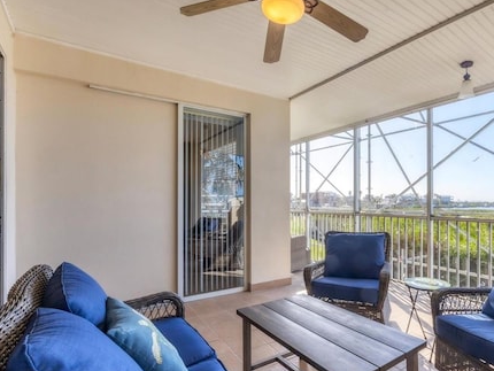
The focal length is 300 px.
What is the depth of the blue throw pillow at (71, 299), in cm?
126.0
